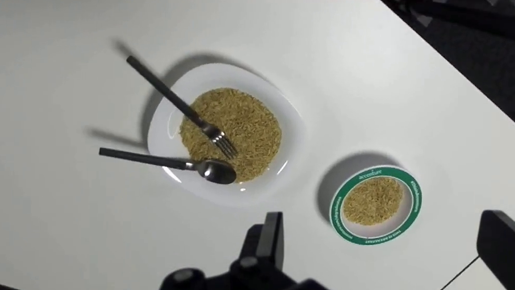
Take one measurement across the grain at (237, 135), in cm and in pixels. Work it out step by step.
Actual size ~ 12.5 cm
Edges: (201, 117), (275, 154)
Size in pixels = sqrt((275 - 201)**2 + (154 - 117)**2) = 83 px
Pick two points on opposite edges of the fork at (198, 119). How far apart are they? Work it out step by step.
Actual size ~ 19.7 cm
Edges: (130, 55), (236, 155)
Size in pixels = sqrt((236 - 130)**2 + (155 - 55)**2) = 146 px
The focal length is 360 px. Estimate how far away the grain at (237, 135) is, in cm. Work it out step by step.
Depth = focal length * actual size / size in pixels = 360 * 12.5 / 83 = 54.2 cm
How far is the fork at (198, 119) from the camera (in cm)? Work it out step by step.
Depth = focal length * actual size / size in pixels = 360 * 19.7 / 146 = 48.6 cm
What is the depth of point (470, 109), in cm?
59.8
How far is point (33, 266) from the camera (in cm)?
62.4
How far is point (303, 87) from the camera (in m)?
0.538
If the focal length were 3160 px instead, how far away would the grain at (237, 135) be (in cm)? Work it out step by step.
Depth = focal length * actual size / size in pixels = 3160 * 12.5 / 83 = 475.9 cm
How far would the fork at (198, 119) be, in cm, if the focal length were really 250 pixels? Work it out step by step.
Depth = focal length * actual size / size in pixels = 250 * 19.7 / 146 = 33.7 cm
